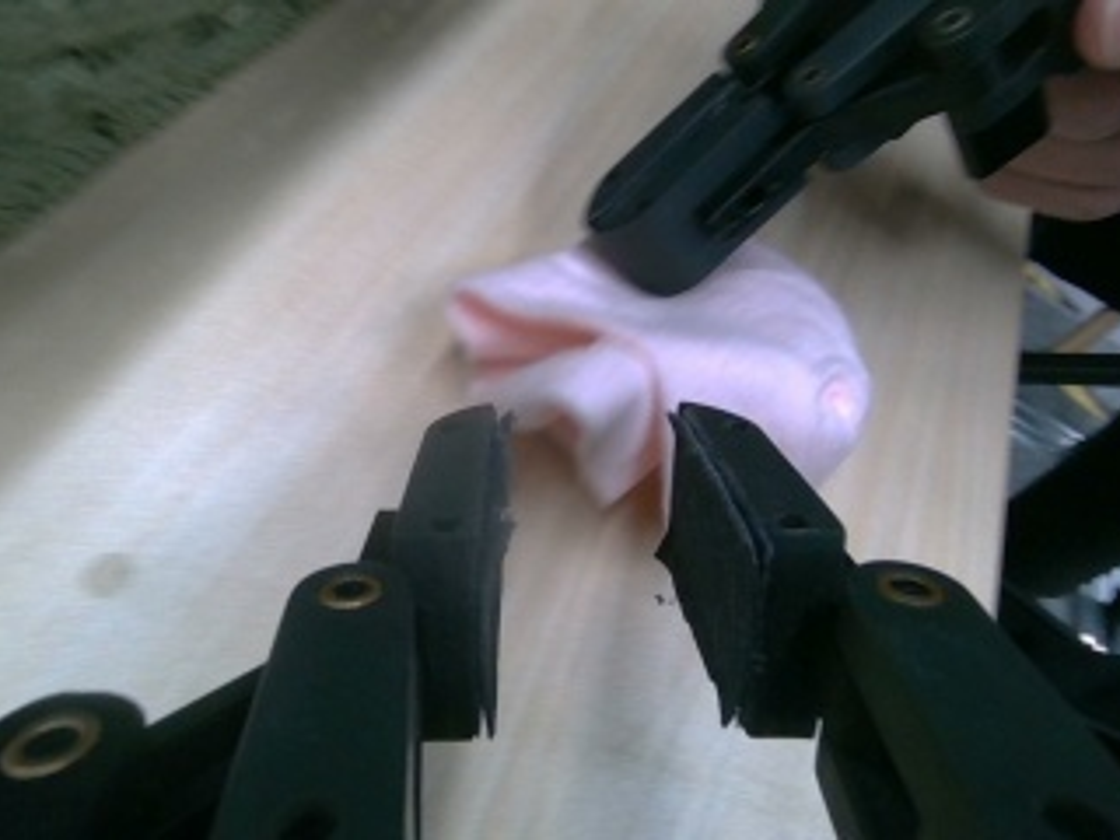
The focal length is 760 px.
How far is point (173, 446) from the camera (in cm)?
12.0
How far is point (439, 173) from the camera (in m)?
0.17
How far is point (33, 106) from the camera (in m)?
0.11
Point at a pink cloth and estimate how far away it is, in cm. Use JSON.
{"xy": [593, 355], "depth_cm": 11.8}
